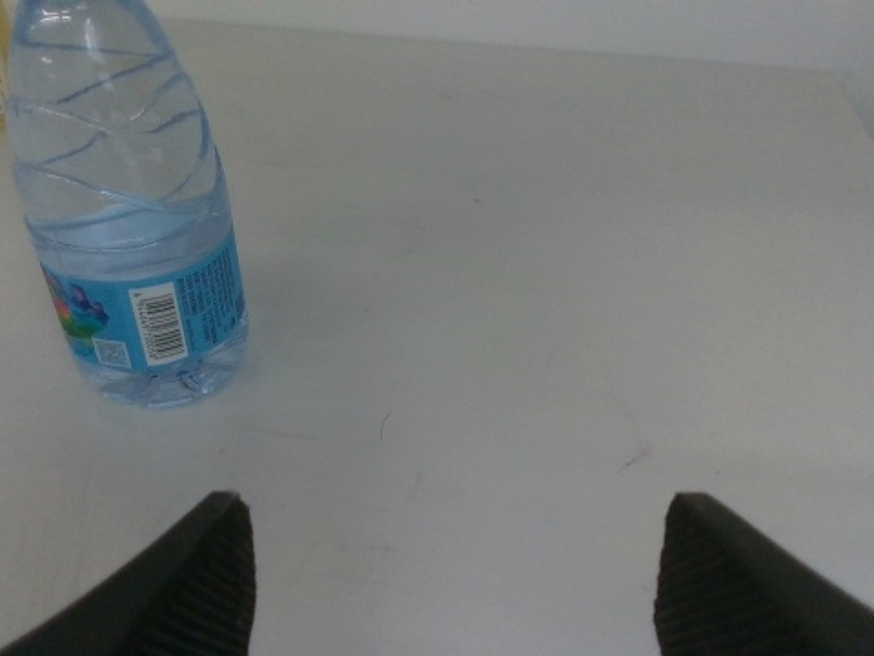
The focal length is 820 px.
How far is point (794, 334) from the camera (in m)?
0.345
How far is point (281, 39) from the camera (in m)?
0.605
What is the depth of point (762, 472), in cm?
28.4
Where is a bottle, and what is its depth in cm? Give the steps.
Pixel: (117, 161)
Endpoints: (26, 216), (224, 179)
Size in pixels = √((224 − 26)² + (216 − 179)²) = 201 px
Actual size ≈ 6.3 cm
Depth = focal length × actual size ÷ size in pixels = 820 × 6.3 ÷ 201 = 25.7 cm
